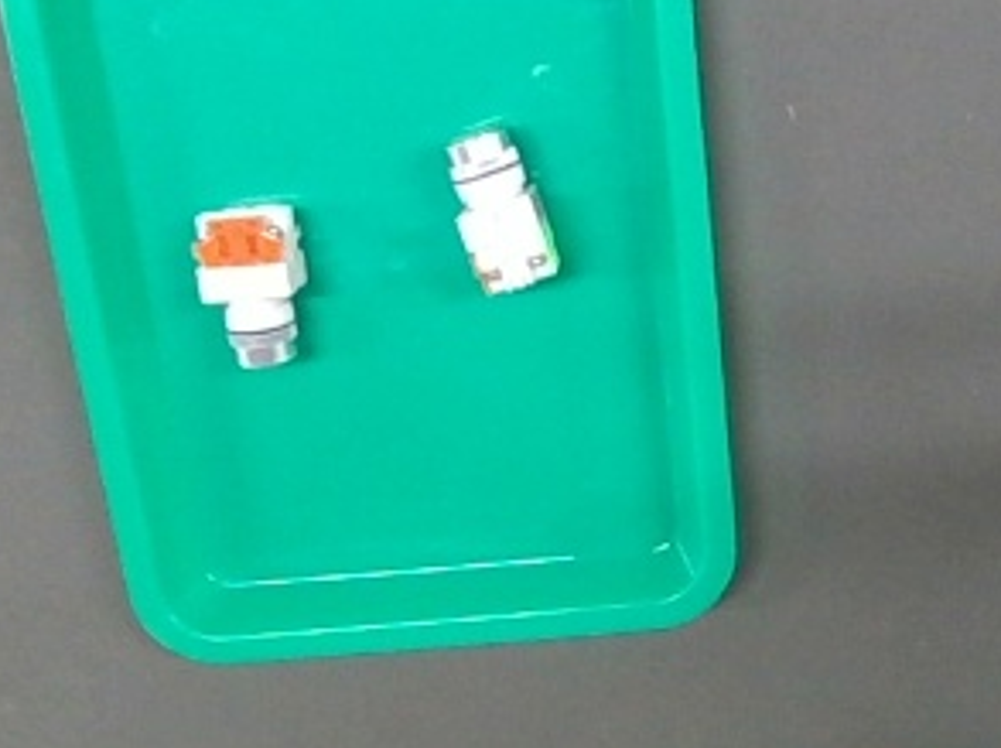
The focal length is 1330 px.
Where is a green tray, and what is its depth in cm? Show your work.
Pixel: (377, 490)
Edges: (57, 272), (713, 212)
Apparent size = sqrt((713 - 57)^2 + (272 - 212)^2) = 659 px
Real size: about 26.4 cm
Distance = focal length * real size / apparent size = 1330 * 26.4 / 659 = 53.3 cm
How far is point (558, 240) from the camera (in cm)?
55.3
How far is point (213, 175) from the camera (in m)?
0.547
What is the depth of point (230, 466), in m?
0.583
